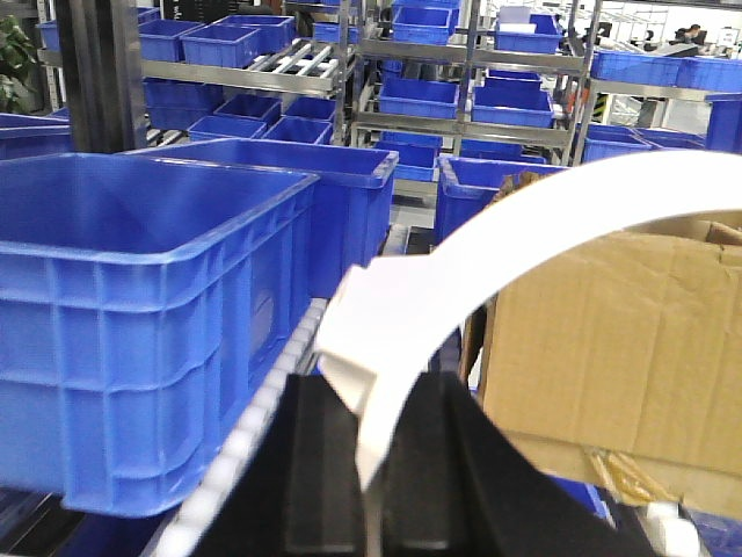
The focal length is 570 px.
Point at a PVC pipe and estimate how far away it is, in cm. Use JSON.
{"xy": [510, 231], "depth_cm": 10.4}
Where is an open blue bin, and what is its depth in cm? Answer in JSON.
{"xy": [151, 337], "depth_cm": 31.3}
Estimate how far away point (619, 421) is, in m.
0.400
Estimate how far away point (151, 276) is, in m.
0.299
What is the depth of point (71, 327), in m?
0.304
